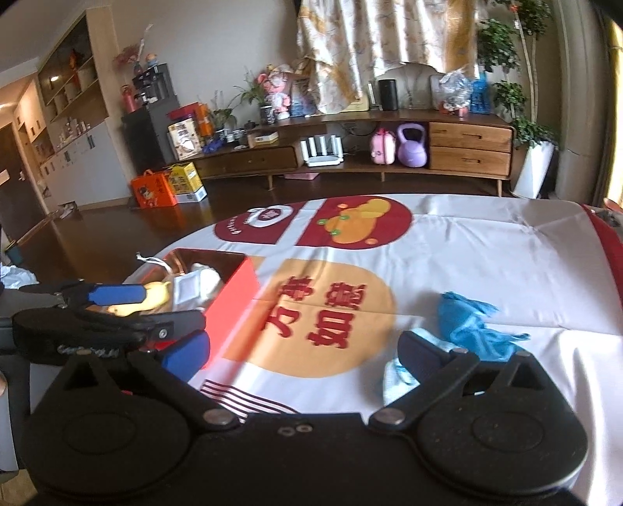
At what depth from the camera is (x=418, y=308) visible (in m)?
0.38

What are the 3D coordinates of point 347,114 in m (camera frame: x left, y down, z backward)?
(-0.270, -0.982, -1.690)

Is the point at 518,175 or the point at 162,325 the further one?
the point at 518,175

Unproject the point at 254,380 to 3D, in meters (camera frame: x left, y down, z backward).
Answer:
(0.063, 0.140, -0.335)

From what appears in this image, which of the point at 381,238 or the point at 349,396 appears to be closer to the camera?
the point at 349,396

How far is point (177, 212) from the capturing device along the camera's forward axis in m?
2.13

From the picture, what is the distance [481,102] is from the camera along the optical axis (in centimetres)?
136.4

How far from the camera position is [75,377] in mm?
62

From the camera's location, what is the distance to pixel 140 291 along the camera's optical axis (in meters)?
0.24

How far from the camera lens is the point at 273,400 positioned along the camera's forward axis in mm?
310

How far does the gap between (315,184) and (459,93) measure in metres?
1.16

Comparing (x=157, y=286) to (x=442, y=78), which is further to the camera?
(x=442, y=78)

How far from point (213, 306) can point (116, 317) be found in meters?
0.23

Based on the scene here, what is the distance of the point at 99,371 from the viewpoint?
6.4cm

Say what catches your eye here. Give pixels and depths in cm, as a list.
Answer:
- tablecloth (486, 249): 44.5 cm
- red box (230, 288): 40.2 cm

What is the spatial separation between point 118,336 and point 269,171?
195.3 cm

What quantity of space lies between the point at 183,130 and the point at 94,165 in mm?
1517

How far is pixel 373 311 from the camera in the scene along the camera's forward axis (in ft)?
1.29
